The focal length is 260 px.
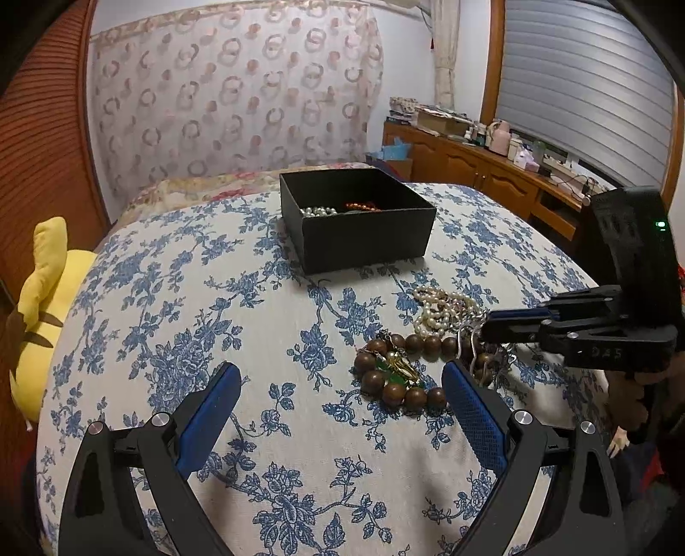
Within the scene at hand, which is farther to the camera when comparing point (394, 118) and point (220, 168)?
point (394, 118)

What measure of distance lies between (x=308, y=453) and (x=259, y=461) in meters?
0.027

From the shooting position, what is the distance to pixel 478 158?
1.289 meters

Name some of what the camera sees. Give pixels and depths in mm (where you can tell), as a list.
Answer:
- blue floral cloth (171,321): 179 mm
- bead bracelet (400,368)
- black box (364,240): 225 mm

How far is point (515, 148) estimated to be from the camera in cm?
120.1

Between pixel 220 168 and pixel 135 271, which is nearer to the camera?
pixel 135 271

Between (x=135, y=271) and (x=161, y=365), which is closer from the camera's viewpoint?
(x=161, y=365)

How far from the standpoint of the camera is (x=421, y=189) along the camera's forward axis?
43.2 cm

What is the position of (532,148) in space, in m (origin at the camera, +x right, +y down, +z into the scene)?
(1.232, -0.926, 1.185)

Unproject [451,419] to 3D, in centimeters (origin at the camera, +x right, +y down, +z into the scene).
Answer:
(6.8, 8.0, 13.9)

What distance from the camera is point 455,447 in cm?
12.5

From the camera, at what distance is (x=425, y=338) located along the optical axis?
18.4 cm

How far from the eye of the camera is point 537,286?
0.813 ft

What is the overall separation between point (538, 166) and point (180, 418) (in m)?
1.770

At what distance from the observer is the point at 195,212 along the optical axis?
322 mm

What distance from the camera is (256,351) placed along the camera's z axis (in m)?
0.170

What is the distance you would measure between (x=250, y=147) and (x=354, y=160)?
2.975ft

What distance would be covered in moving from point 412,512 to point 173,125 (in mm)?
2218
